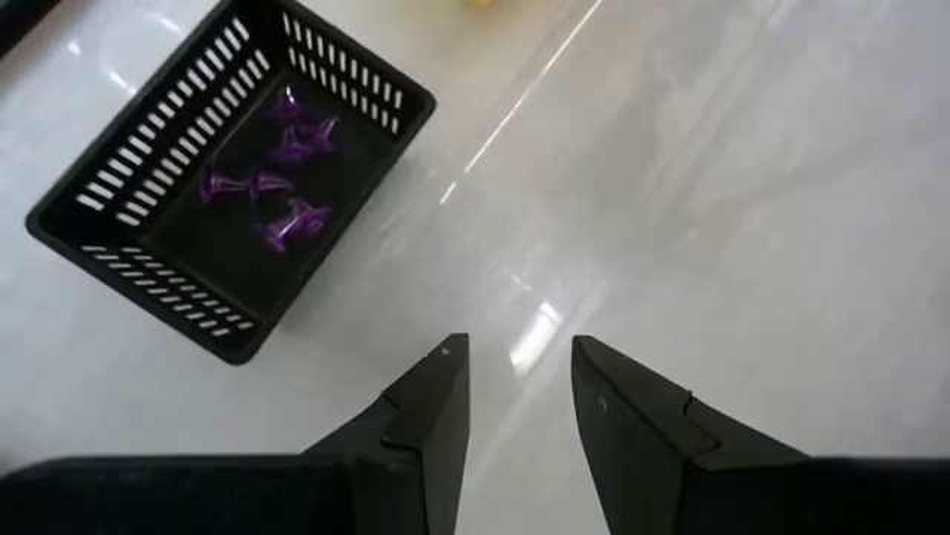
what sideways move puts the gripper in line with the black basket near [223, 193]? [centimeters] Use a full sentence.
Lining my fingers up with the black basket near [223, 193] takes a sideways move of 15.1 centimetres to the left.
What forward advance puts the fingertips level with the black basket near [223, 193]? [centimeters] Use a full sentence.
In the pointing direction, the distance still to close between the jaws and the black basket near [223, 193] is 16.5 centimetres.
